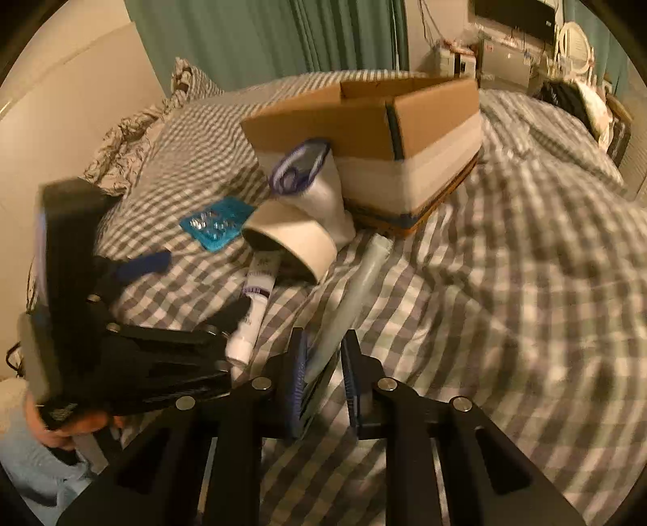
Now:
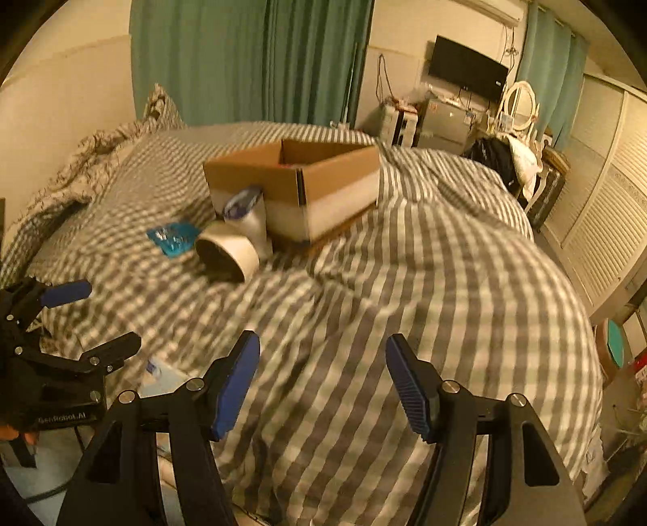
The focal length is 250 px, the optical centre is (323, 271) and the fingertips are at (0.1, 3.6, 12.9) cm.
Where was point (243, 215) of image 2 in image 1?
[305, 184]
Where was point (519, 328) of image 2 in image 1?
out of view
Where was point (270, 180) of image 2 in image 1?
[340, 127]
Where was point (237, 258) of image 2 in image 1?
[302, 252]
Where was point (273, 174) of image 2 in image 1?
[345, 116]
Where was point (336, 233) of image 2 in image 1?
[440, 199]
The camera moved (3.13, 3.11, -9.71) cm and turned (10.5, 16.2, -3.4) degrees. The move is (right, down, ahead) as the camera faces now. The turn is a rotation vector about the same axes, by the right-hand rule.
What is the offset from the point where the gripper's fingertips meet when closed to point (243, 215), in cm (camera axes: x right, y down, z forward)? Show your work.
In image 1: (305, 184)
Lens distortion: too large to triangulate
Estimated depth ≈ 25.6 cm
Right of the camera ≈ -8.6 cm
Down from the camera ≈ -6.0 cm
From the fingertips = (right, down, depth) - fingertips = (-8.6, -6.0, 25.6) - (0.1, 3.6, 12.9) = (-8.7, -9.6, 12.7) cm
Is that point where the fingertips would close? no
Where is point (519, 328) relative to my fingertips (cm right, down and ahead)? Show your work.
In image 1: out of view, so can't triangulate
Estimated depth ≈ 12.0 cm
Right of the camera ≈ 12.6 cm
Down from the camera ≈ 3.7 cm
From the fingertips = (right, down, depth) - fingertips = (12.6, 3.7, 12.0) - (0.1, 3.6, 12.9) = (12.5, 0.1, -0.9) cm
Is that point where the fingertips would close? no
